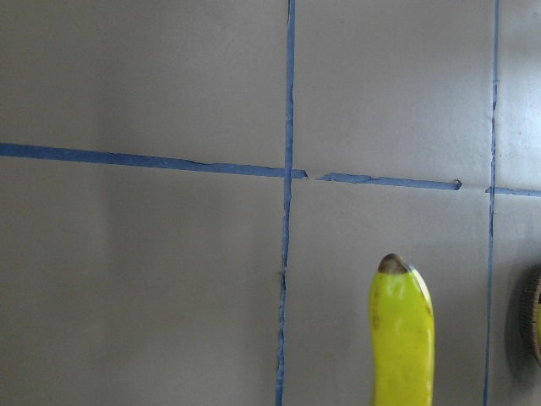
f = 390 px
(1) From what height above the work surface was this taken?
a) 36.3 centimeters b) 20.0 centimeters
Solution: a
